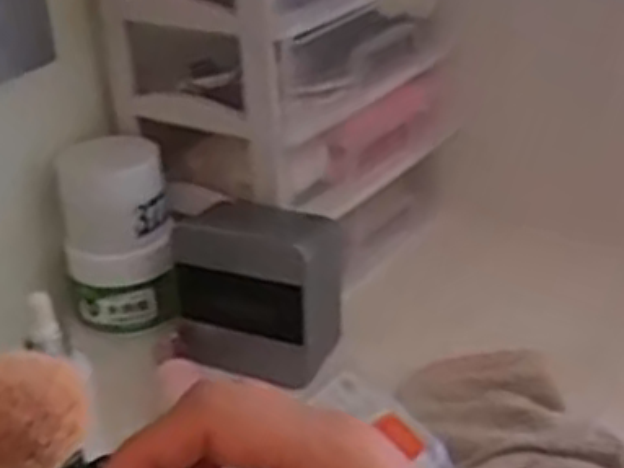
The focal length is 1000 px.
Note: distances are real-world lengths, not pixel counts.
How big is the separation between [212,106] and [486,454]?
0.243 m

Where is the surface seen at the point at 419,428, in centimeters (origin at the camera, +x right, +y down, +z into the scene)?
(4.8, 8.7, 45.6)

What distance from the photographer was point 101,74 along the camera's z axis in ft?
1.983

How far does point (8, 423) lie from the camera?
0.774 ft

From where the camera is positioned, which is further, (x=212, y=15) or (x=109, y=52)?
(x=109, y=52)

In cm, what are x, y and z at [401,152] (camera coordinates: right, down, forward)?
(5.8, -5.3, 66.1)

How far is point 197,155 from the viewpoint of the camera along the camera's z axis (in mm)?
614

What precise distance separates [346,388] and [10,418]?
0.273 meters

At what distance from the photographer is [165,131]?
2.019ft

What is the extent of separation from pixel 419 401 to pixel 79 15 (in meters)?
0.293

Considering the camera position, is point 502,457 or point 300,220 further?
point 300,220

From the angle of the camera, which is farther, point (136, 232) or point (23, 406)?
point (136, 232)

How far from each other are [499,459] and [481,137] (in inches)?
12.28

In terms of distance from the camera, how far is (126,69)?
23.61 inches

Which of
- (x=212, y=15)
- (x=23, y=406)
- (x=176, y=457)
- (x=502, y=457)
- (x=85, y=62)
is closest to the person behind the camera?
(x=23, y=406)

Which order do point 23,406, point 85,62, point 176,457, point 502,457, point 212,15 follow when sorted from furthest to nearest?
point 85,62 → point 212,15 → point 502,457 → point 176,457 → point 23,406

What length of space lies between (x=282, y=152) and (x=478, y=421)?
0.183 m

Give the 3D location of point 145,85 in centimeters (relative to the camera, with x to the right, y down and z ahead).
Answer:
(-10.1, -9.0, 60.4)

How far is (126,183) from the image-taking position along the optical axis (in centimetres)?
57.9

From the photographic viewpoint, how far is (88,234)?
588 millimetres

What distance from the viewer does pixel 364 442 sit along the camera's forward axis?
29.3 cm

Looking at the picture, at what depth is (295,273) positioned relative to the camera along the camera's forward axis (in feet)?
1.741

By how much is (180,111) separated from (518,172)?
0.276 m
